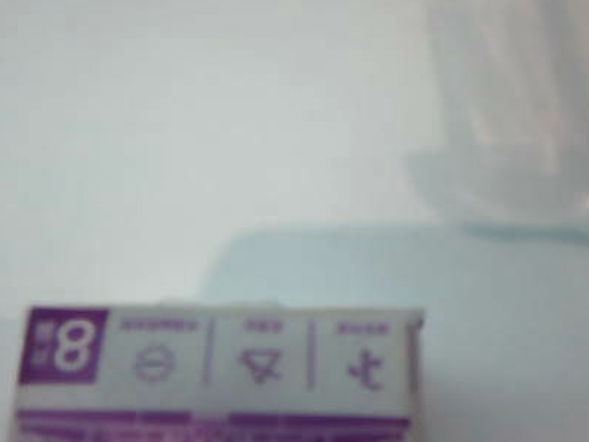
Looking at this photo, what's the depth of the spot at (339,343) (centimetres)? 8.6
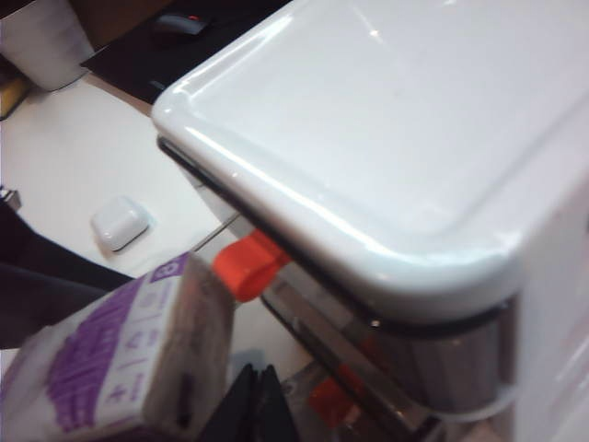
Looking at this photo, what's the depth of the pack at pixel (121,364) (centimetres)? 10.4
